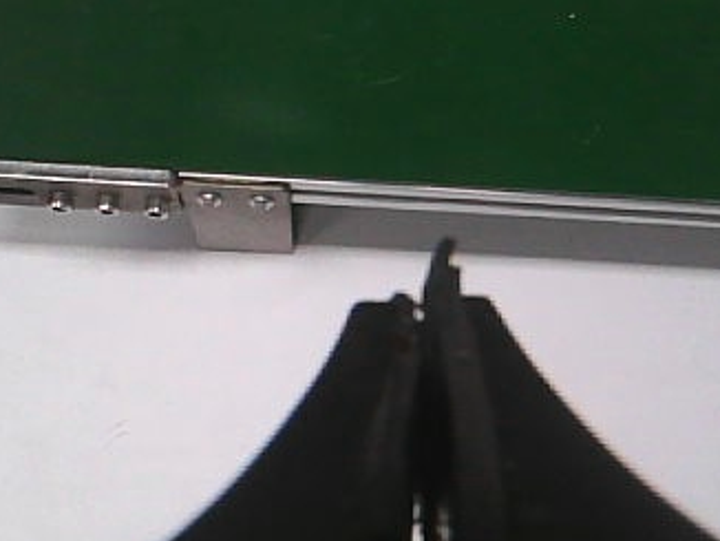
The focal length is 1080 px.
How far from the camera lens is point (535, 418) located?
8.5 cm

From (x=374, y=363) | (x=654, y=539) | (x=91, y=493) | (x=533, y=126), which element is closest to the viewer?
(x=654, y=539)

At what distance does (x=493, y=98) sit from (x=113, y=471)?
0.572 ft

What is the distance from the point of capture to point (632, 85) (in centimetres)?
33.9

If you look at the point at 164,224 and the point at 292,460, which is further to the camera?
the point at 164,224

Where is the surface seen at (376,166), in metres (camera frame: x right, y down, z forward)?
(0.005, -0.031, 0.329)

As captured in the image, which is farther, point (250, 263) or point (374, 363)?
point (250, 263)

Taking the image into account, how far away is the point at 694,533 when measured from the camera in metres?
0.067

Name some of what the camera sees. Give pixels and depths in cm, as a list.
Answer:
- white table [36, 369]: 38.2 cm

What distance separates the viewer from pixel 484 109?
13.20 inches

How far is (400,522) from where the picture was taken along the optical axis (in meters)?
0.083

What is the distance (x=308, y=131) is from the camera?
332mm

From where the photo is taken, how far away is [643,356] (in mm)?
389

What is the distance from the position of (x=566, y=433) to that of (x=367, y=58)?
0.269 m

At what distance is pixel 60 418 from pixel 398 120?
152 millimetres

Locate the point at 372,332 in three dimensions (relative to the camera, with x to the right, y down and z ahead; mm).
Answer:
(1, 6, 106)

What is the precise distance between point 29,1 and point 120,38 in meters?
0.032

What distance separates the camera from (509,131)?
333mm
